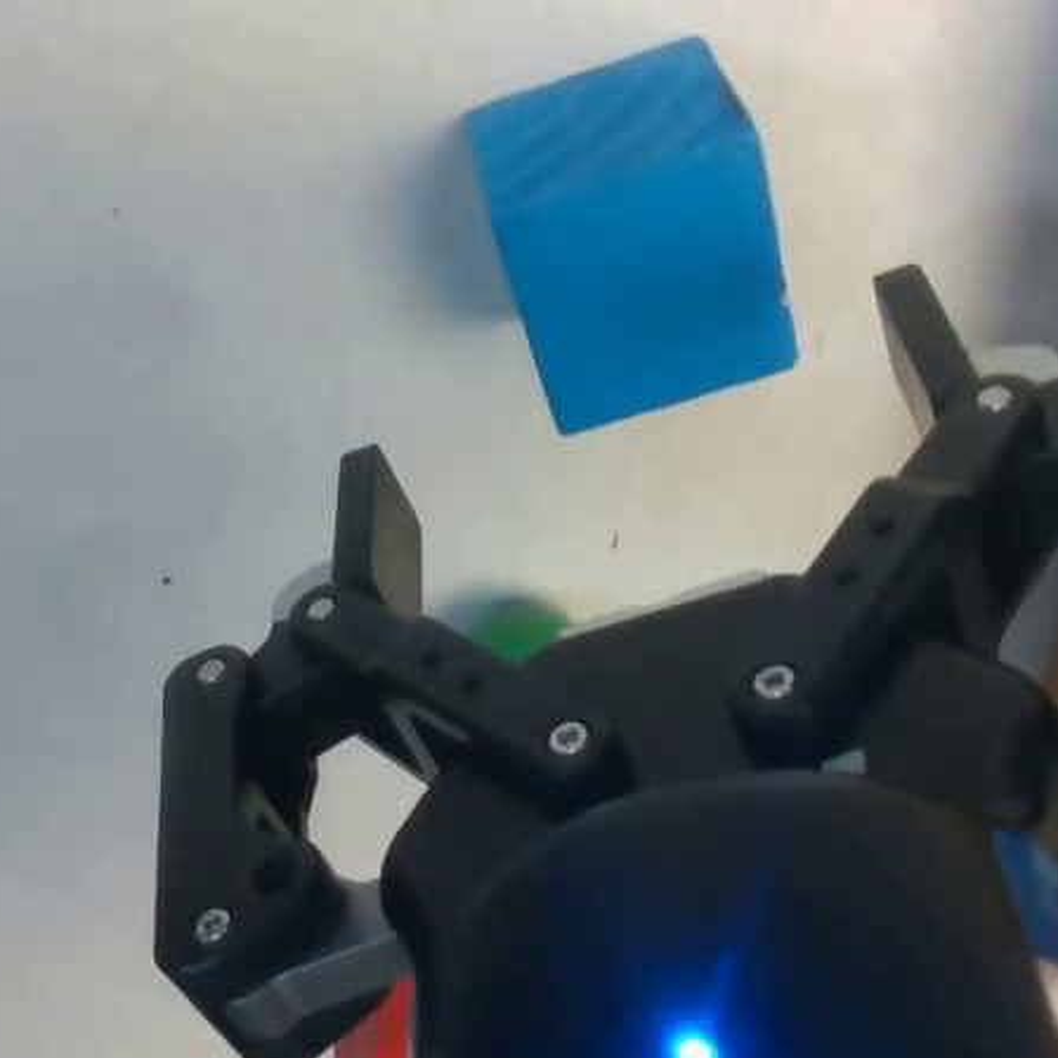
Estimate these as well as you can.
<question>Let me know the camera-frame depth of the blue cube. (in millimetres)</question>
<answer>258</answer>
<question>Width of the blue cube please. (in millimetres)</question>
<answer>49</answer>
